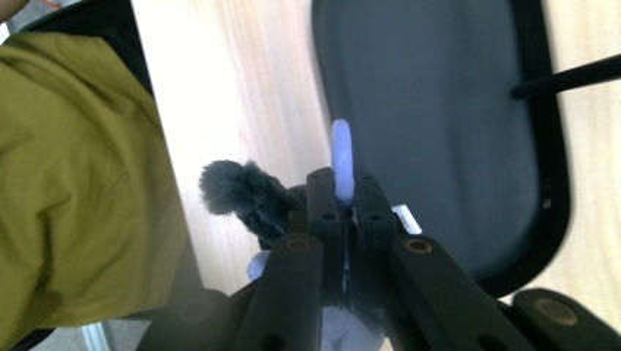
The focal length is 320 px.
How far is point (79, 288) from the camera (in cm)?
36.4
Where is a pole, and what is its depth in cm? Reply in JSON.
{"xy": [567, 78], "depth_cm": 18.2}
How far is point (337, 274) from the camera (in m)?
0.082
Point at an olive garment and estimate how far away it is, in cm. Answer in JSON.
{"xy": [81, 182], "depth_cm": 32.0}
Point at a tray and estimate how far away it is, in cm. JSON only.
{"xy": [438, 132], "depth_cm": 25.3}
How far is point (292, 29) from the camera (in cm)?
26.0
